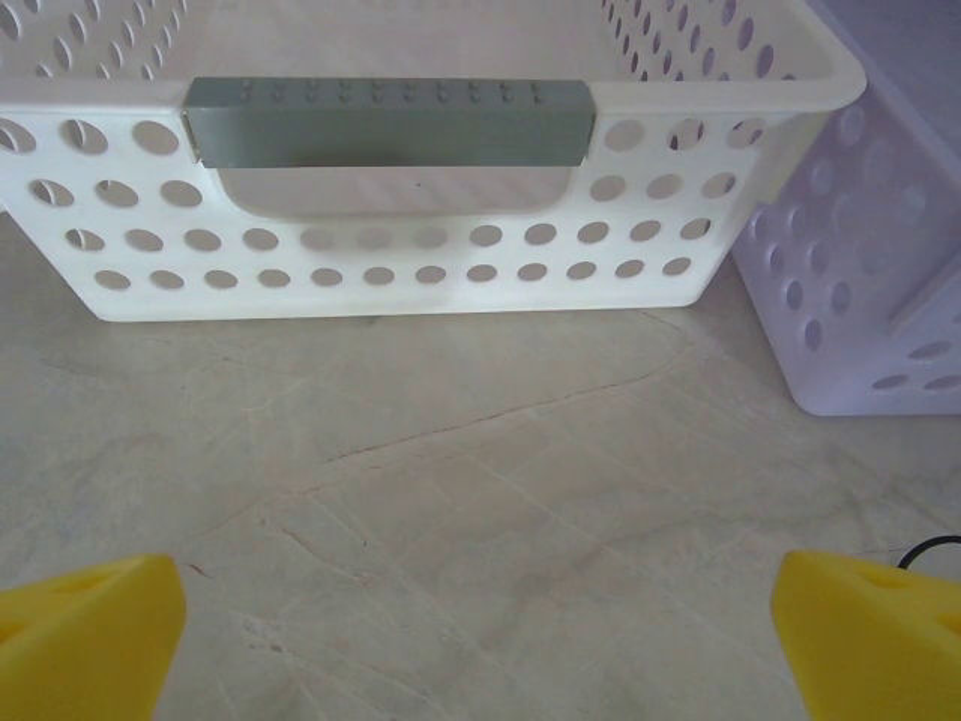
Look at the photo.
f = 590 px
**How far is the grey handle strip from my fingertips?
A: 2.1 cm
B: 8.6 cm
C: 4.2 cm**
B

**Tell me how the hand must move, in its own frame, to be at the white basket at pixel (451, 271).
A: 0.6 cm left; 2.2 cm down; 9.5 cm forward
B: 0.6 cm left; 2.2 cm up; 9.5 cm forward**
B

